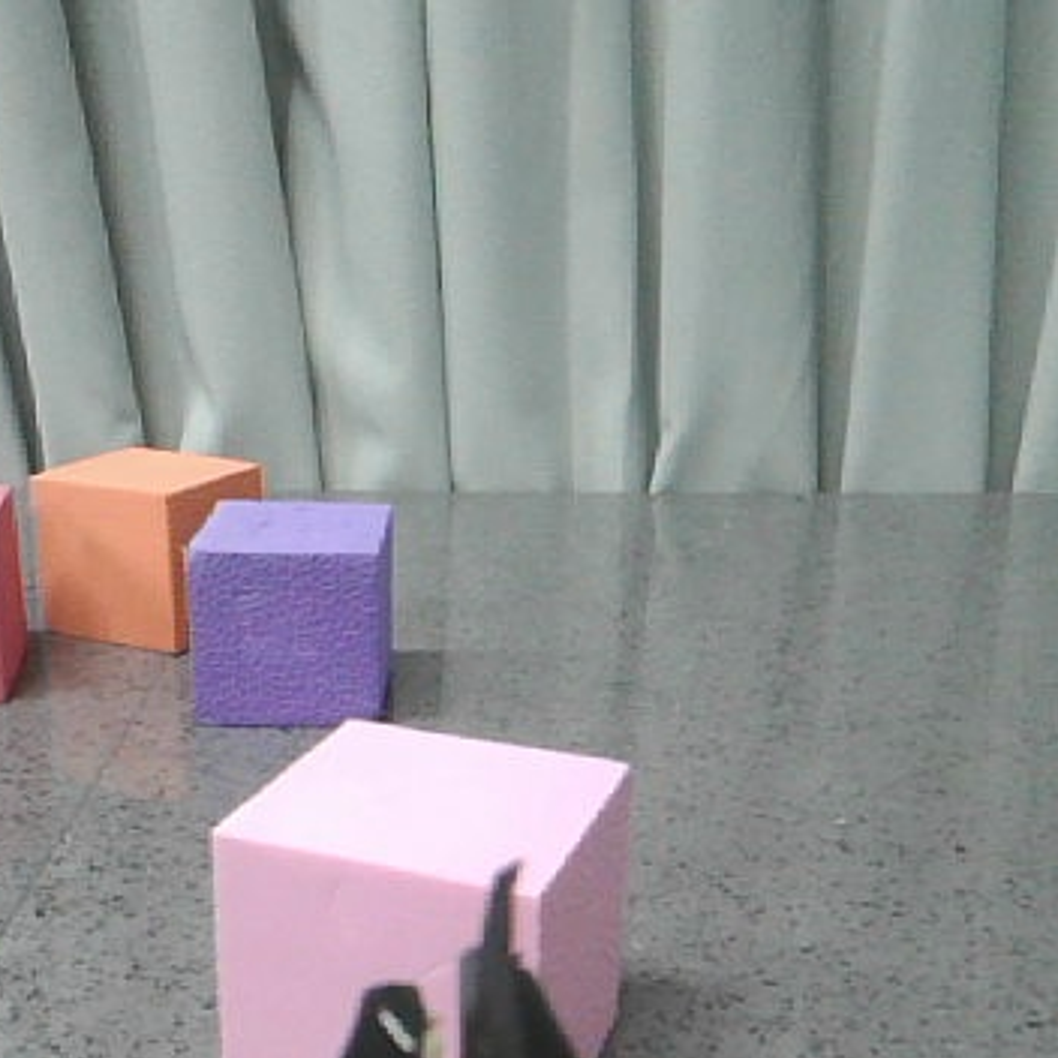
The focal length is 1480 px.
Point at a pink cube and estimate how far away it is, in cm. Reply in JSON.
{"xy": [359, 864], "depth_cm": 25.2}
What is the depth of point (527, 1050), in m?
0.10
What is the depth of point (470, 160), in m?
0.71
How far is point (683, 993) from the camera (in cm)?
32.2
